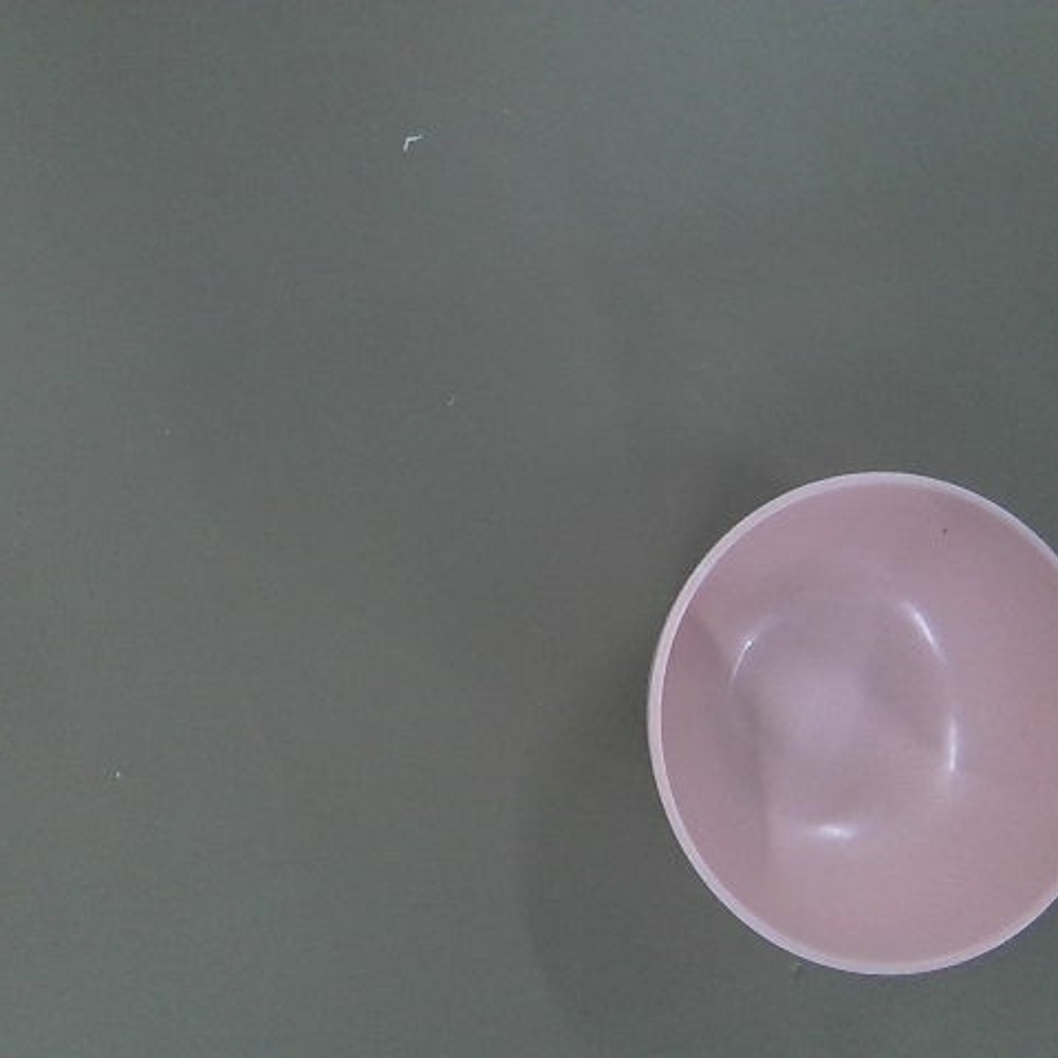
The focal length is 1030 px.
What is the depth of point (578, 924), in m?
0.32
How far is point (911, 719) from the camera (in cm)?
32.7
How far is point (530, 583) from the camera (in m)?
0.33
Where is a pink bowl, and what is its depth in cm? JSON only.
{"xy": [887, 704], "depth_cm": 32.8}
